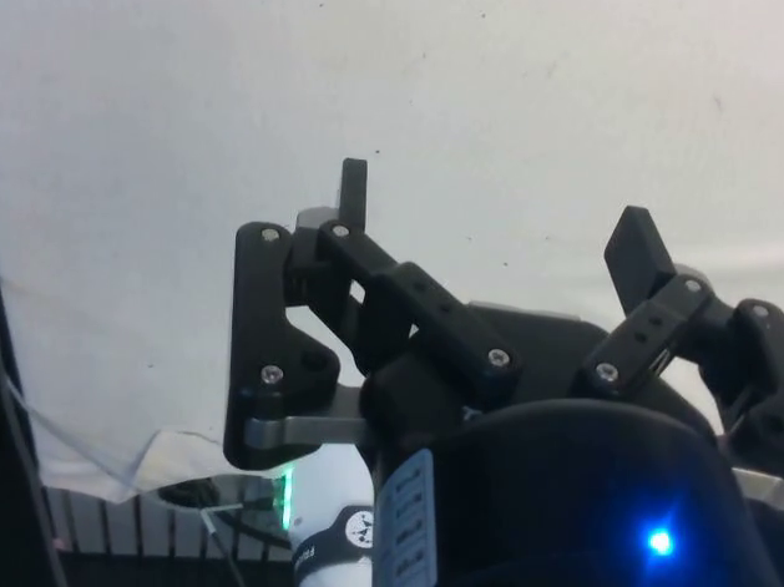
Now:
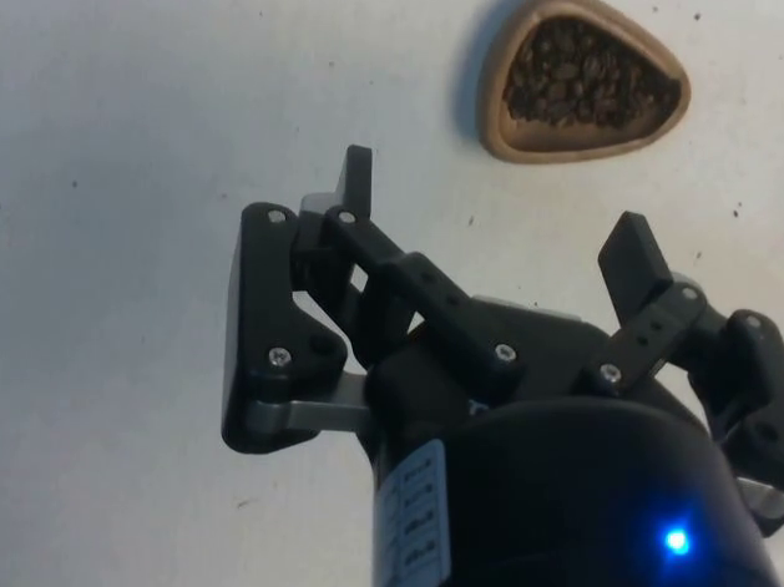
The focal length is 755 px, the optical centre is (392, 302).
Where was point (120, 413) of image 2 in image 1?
[164, 150]
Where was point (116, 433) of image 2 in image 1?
[165, 169]
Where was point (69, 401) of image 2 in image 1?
[123, 142]
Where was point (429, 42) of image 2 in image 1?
out of view
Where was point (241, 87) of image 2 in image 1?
out of view
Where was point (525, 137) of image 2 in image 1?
out of view
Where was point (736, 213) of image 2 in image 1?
out of view
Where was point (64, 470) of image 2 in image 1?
[131, 206]
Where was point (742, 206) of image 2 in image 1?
out of view
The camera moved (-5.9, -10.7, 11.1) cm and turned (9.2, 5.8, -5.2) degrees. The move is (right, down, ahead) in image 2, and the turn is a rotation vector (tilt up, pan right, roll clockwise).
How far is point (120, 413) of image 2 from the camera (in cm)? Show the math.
In image 1: (164, 150)
Lens distortion: small
Without the rotation = (164, 150) rotated by (-9.2, -5.8, 5.2) degrees = (93, 246)
Disparity in y = 246 - 413 = -167 px
Pixels from centre = 246 - 302 = -56 px
Depth = (focal length × move down - pixels from centre × move ahead) / disparity = (755 × (-10.7) - (-56) × 11.1) / (-167) = (-8078.5 - (-621.6)) / (-167) = -7456.9 / (-167) = 44.7 cm
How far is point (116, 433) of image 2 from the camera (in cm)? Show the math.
In image 1: (165, 169)
Lens distortion: small
Without the rotation = (165, 169) rotated by (-9.2, -5.8, 5.2) degrees = (92, 265)
Disparity in y = 265 - 433 = -168 px
Pixels from centre = 265 - 302 = -37 px
Depth = (focal length × move down - pixels from centre × move ahead) / disparity = (755 × (-10.7) - (-37) × 11.1) / (-168) = (-8078.5 - (-410.7)) / (-168) = -7667.8 / (-168) = 45.6 cm
